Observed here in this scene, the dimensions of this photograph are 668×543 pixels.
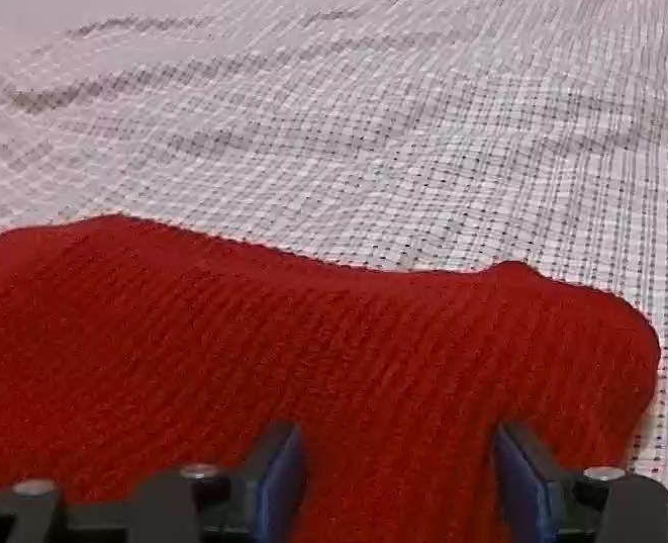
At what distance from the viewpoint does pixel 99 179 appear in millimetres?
409

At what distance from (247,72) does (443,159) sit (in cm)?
20.4

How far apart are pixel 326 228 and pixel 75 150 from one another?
0.631ft

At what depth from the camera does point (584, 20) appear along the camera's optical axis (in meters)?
0.634

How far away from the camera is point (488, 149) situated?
394 millimetres

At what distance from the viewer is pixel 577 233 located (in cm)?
32.8

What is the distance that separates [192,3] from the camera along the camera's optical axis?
2.472 feet

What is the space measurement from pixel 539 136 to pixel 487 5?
33.7 cm

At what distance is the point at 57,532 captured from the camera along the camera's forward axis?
84mm

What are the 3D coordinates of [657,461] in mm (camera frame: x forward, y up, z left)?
(211, -58, -98)

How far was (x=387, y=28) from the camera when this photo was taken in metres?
0.626

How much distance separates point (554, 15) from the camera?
0.656 meters

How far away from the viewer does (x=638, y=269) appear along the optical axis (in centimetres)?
30.1

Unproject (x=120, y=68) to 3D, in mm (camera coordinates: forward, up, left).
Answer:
(576, 162, 172)

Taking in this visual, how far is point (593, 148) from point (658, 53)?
0.190 metres

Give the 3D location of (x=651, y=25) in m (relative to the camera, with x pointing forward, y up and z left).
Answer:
(0.619, 0.225, -0.284)
